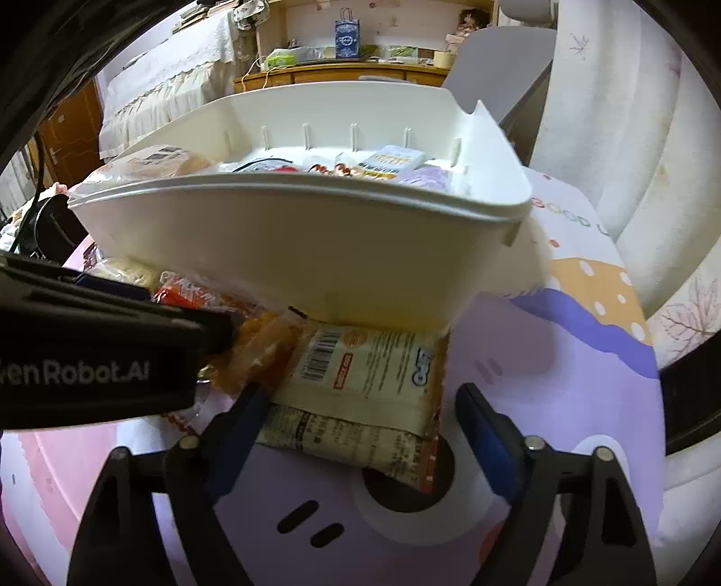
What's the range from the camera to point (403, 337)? The z-distance from the camera to point (403, 337) is 12.2 centimetres.
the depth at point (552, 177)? From the lens, point (552, 177) is about 28.2 centimetres away.
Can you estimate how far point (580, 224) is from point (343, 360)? Point (343, 360) and point (580, 224) are 28.4 centimetres apart.
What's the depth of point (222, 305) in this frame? Along the camera's viewing axis, point (222, 305) is 12.5 centimetres out.
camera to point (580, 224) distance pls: The range from the camera to point (580, 224) is 21.4 centimetres.
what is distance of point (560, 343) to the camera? The photo places point (560, 343) at a depth of 13.5 centimetres.
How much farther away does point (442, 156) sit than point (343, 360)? The distance from the camera to point (442, 156) exceeds that to point (343, 360) by 13.8 centimetres.
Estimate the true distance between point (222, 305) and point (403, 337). The distance separating point (222, 305) and point (403, 337) is roughly 8.9 centimetres.
